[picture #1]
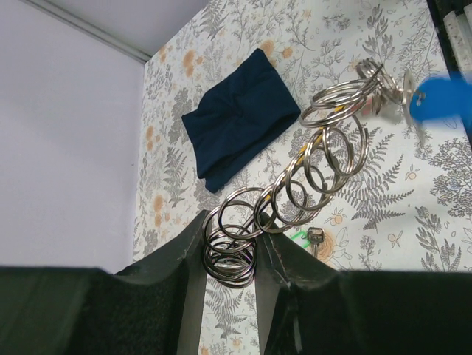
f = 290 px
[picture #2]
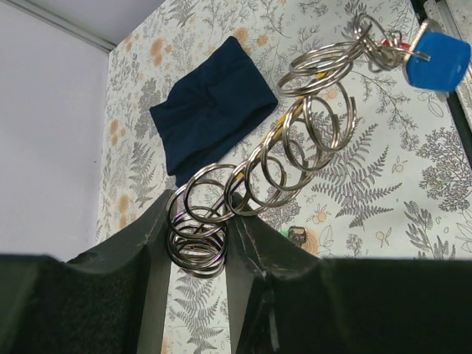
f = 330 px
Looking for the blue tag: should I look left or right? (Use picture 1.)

right

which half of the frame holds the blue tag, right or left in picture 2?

right

